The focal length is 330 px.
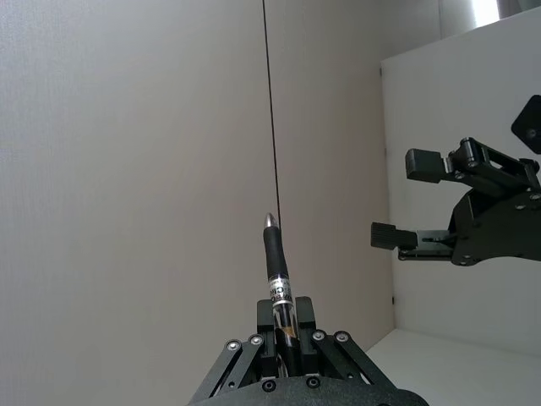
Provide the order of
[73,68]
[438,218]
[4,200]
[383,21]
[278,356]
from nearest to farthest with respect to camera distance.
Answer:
1. [278,356]
2. [4,200]
3. [73,68]
4. [438,218]
5. [383,21]

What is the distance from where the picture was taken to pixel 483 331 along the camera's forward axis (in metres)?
0.75

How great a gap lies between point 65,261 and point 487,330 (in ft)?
2.77

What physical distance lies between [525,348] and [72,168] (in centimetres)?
90.8

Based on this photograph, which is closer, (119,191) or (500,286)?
(119,191)

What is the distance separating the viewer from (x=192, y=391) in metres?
0.42

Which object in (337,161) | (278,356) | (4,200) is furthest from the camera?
(337,161)

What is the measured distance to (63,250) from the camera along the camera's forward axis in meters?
0.33

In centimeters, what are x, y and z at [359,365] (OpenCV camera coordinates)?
(3.4, 6.5, 12.8)

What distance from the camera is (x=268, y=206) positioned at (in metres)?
0.55

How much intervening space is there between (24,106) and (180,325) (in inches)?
11.56

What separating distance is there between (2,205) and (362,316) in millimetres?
704

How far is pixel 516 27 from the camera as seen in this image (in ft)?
2.24

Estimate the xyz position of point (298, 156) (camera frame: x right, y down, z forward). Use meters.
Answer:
(0.051, -0.078, 0.624)

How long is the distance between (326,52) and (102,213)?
1.865ft

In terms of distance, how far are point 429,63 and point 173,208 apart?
70.8cm

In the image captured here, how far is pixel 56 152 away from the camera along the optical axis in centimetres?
32.8

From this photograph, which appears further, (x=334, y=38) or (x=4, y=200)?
(x=334, y=38)

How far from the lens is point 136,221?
1.259 feet

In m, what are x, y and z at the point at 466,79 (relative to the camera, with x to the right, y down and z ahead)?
(0.439, -0.268, 0.744)

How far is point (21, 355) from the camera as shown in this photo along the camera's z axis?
11.66 inches

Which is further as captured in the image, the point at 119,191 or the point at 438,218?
the point at 438,218

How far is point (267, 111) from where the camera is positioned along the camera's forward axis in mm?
568
